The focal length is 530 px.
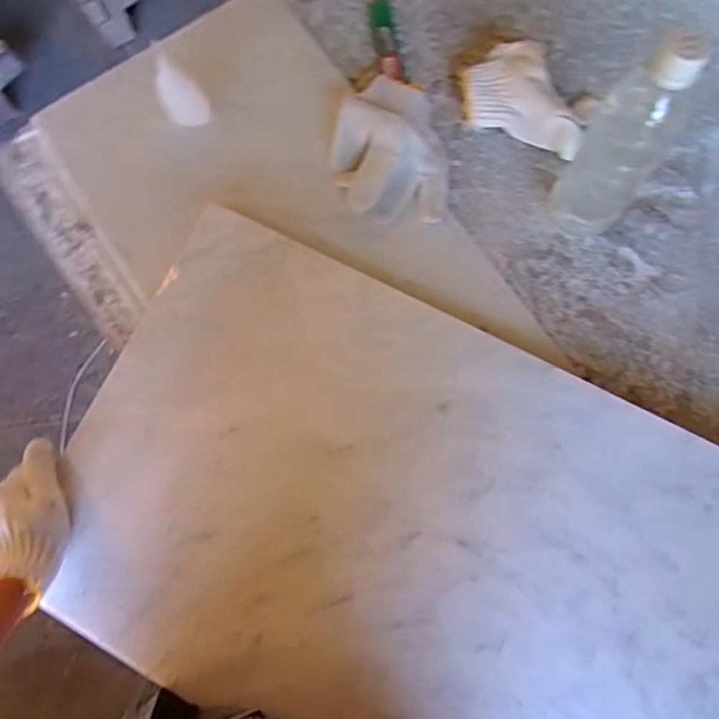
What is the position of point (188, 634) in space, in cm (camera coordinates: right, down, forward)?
(-14.7, 23.6, 45.6)

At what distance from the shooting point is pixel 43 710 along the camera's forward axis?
1.218 metres

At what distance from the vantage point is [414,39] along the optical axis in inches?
23.73

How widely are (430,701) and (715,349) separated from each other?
1.348 feet

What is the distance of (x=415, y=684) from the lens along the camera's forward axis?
0.434 metres

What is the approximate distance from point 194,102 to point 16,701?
1355 mm

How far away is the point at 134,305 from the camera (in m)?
0.528

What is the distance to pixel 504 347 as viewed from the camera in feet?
1.552

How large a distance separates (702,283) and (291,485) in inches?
17.42

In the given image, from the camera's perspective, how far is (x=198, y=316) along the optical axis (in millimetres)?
502

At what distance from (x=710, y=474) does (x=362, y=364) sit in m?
0.307

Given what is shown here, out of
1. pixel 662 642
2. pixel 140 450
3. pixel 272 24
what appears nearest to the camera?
pixel 662 642

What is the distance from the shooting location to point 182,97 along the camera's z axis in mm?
533

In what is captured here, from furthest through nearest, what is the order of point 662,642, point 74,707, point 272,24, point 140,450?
1. point 74,707
2. point 272,24
3. point 140,450
4. point 662,642

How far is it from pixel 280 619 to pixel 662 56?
0.508m

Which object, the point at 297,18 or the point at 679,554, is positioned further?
the point at 297,18

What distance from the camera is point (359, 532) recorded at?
46.3cm

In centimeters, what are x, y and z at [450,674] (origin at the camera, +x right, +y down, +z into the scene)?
(7.5, 25.8, 43.6)

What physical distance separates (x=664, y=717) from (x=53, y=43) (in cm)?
192.7

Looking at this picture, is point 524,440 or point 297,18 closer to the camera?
point 524,440

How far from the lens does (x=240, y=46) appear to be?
57.0 cm

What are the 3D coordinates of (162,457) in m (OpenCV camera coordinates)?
(-0.182, 0.091, 0.490)
